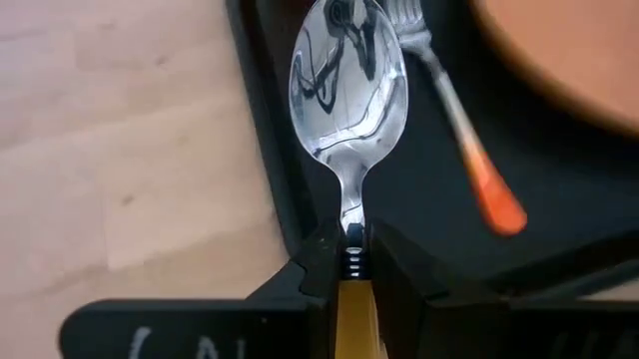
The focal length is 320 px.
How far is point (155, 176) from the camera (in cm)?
20.0
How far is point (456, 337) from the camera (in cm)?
4.7
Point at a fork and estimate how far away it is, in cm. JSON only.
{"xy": [504, 213], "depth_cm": 19.7}
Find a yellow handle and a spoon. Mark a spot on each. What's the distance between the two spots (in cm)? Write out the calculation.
Yellow handle: pixel (357, 333), depth ≈ 10.2 cm
Spoon: pixel (346, 80), depth ≈ 12.3 cm
Difference in the image plane ≈ 8.7 cm
Depth difference = 12.3 - 10.2 = 2.1 cm
Total distance = sqrt(difference in the image plane^2 + depth difference^2) = sqrt(8.7^2 + 2.1^2) = 8.9 cm
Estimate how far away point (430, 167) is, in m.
0.208
